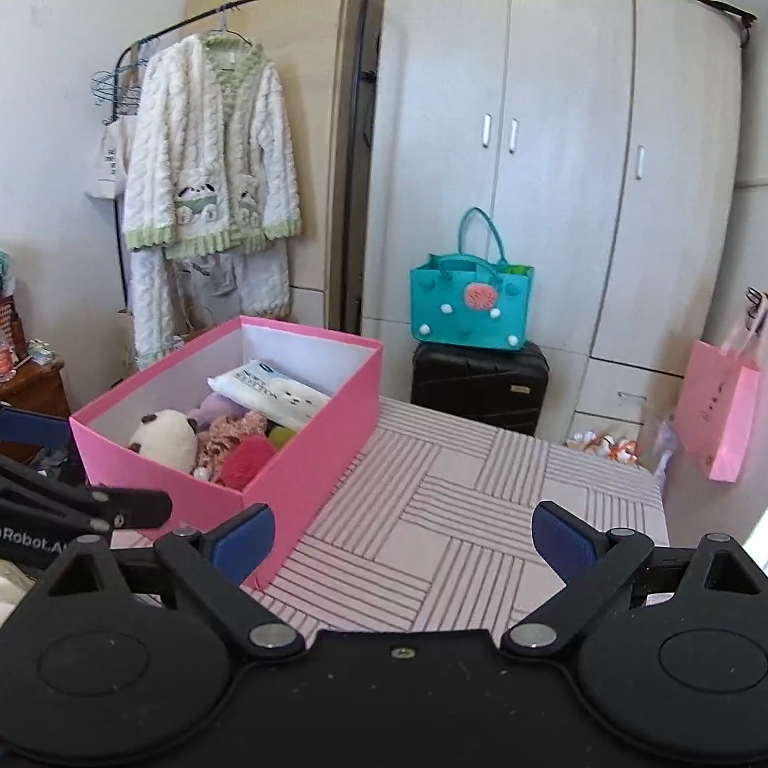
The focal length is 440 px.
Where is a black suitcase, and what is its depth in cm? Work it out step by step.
Location: (478, 385)
Edge pixels: (413, 359), (545, 392)
Apparent size = √((545 - 413)² + (392 - 359)²) = 136 px
Actual size ≈ 33.3 cm
Distance from the camera = focal length × actual size / apparent size = 440 × 33.3 / 136 = 107.7 cm
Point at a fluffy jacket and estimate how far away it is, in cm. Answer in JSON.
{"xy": [212, 174], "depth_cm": 90.9}
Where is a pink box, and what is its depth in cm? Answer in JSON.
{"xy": [337, 364], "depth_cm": 50.4}
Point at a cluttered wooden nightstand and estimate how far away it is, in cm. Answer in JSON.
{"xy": [35, 390], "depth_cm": 83.6}
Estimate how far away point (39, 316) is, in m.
1.055
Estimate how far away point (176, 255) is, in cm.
94.4
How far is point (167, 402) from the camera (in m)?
0.419
